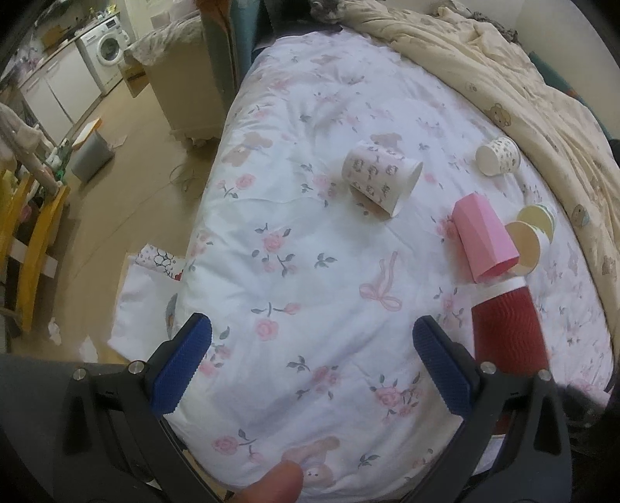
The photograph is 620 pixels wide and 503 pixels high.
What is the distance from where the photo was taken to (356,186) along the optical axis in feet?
0.83

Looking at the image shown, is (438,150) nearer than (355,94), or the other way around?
(438,150)

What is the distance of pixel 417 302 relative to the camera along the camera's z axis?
22.6 centimetres

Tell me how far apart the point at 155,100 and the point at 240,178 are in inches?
61.90

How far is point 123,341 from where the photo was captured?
0.46m

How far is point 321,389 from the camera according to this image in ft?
0.60

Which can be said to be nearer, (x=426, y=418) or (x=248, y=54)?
(x=426, y=418)

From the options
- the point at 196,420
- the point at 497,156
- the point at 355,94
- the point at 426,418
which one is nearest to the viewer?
the point at 196,420

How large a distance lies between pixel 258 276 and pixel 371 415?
17.0cm

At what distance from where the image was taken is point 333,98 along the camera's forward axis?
1.128 feet

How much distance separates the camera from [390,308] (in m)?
0.22

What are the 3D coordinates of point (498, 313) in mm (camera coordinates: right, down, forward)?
(146, 50, 139)

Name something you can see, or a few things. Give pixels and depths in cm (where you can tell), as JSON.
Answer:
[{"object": "beige quilt", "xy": [523, 85]}, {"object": "floral bed sheet", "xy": [310, 271], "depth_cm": 22.9}]

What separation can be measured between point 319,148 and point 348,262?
0.499 feet

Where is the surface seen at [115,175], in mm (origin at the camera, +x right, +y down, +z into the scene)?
(-995, -372, 862)

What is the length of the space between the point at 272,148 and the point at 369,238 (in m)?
0.16

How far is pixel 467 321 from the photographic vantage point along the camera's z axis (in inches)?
8.71

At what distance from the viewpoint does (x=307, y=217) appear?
250mm
